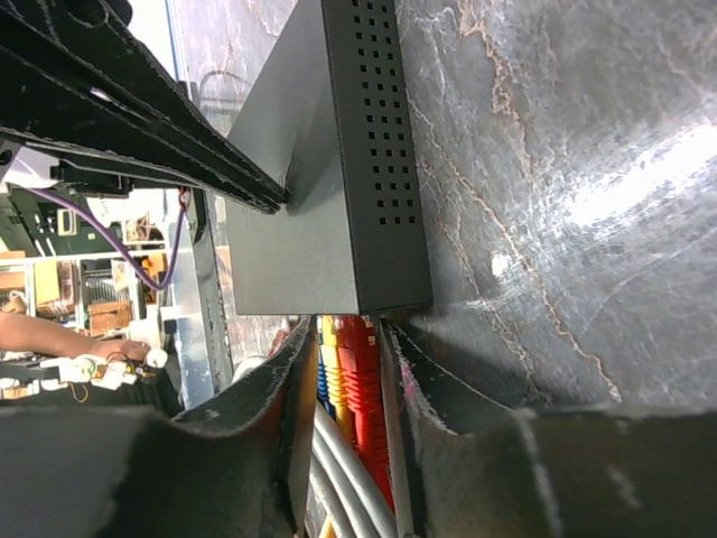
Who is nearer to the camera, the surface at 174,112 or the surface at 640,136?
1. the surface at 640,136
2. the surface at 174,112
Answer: 1. the surface at 640,136
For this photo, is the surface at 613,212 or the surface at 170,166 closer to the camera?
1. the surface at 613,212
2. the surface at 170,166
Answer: 1. the surface at 613,212
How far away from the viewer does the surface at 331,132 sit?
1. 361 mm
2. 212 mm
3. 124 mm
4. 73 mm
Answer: 3. 124 mm
